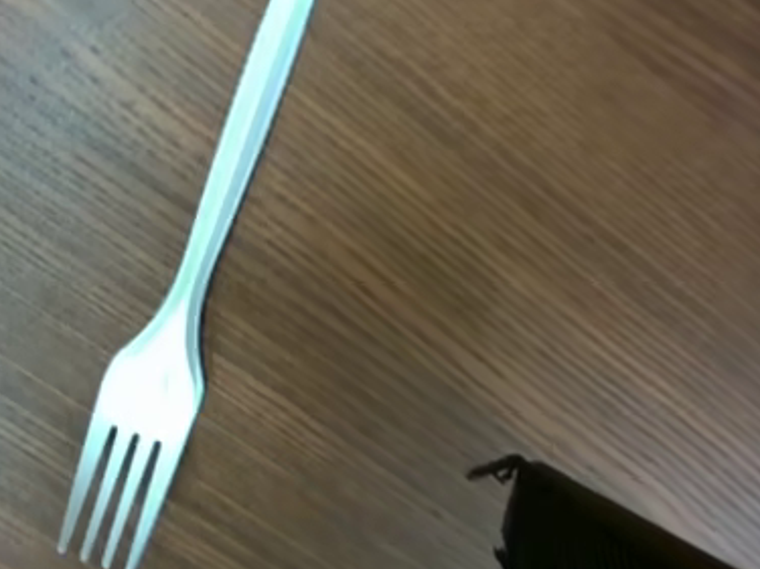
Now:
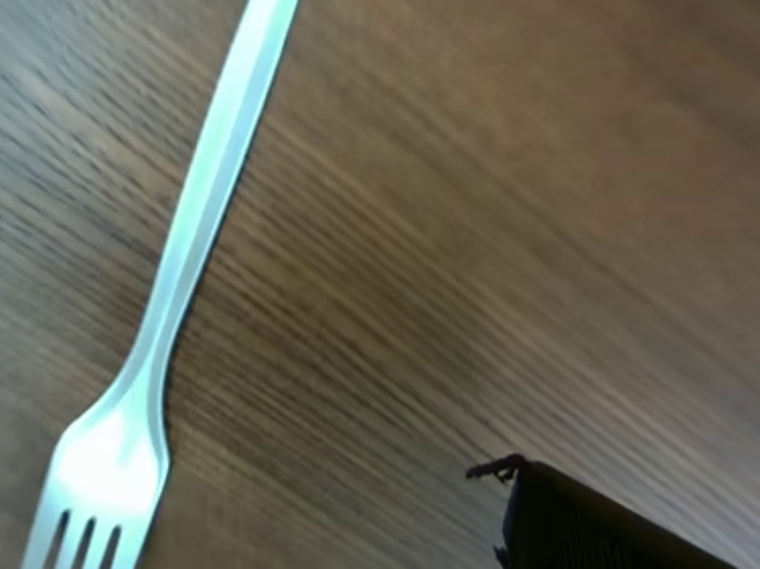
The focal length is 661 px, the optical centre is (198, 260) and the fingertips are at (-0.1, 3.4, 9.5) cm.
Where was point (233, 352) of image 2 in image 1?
[259, 293]
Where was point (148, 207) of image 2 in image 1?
[187, 164]
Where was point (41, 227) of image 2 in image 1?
[94, 181]
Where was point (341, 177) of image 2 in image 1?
[354, 139]
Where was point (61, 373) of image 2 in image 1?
[111, 309]
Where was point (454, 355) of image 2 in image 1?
[454, 297]
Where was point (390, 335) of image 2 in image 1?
[396, 279]
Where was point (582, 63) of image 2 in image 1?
[566, 40]
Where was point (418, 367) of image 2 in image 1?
[421, 308]
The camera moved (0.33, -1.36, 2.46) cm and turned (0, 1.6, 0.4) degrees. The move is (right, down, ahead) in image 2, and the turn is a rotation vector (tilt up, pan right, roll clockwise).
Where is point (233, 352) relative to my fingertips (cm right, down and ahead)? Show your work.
In image 1: (259, 293)
Lens distortion: small
Corrected for the turn = (259, 293) rotated by (0, -1.6, -0.4) degrees = (241, 293)
Disparity in y = 293 - 352 = -59 px
Pixels from centre = 293 - 260 = 33 px
Depth = (focal length × move down - pixels from centre × move ahead) / disparity = (661 × (-1.36) - 33 × 2.46) / (-59) = (-898.96 - 81.18) / (-59) = -980.14 / (-59) = 16.6 cm
Right of the camera = (x - centre x) × depth / focal length = (233 - 198) × 16.6 / 661 = 0.9 cm
Down from the camera = (y - centre y) × depth / focal length = (352 - 260) × 16.6 / 661 = 2.3 cm
From the fingertips = (right, down, depth) - fingertips = (0.9, 2.3, 16.6) - (-0.1, 3.4, 9.5) = (1.0, -1.1, 7.1) cm
Would the fingertips close on that exact spot? no
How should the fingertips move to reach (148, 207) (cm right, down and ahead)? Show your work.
In image 1: (187, 164)
Lens distortion: small
Corrected for the turn = (187, 164) rotated by (0, -1.6, -0.4) degrees = (168, 164)
Disparity in y = 164 - 207 = -43 px
Pixels from centre = 164 - 260 = -96 px
Depth = (focal length × move down - pixels from centre × move ahead) / disparity = (661 × (-1.36) - (-96) × 2.46) / (-43) = (-898.96 - (-236.16)) / (-43) = -662.8 / (-43) = 15.4 cm
Right of the camera = (x - centre x) × depth / focal length = (148 - 198) × 15.4 / 661 = -1.2 cm
Down from the camera = (y - centre y) × depth / focal length = (207 - 260) × 15.4 / 661 = -1.2 cm
From the fingertips = (right, down, depth) - fingertips = (-1.2, -1.2, 15.4) - (-0.1, 3.4, 9.5) = (-1.1, -4.6, 5.9) cm
Would the fingertips close on that exact spot? no
